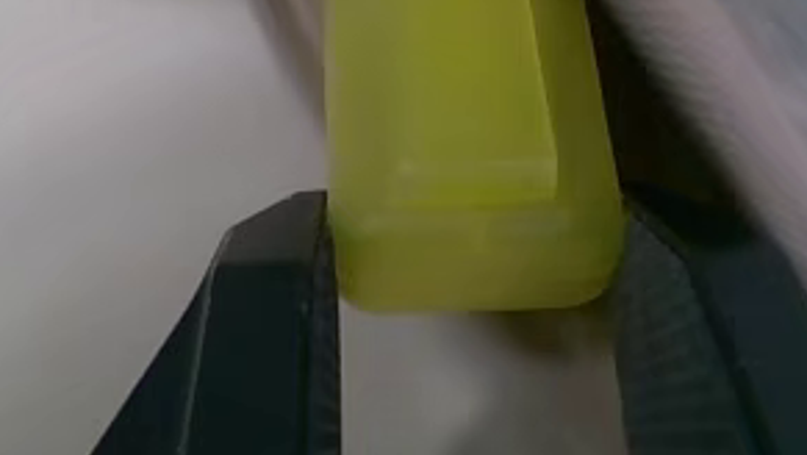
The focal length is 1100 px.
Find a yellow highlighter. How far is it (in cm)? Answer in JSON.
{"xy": [475, 190], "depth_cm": 8.7}
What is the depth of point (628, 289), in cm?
8.8
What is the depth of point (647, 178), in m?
0.099
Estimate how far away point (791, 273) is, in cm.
7.5
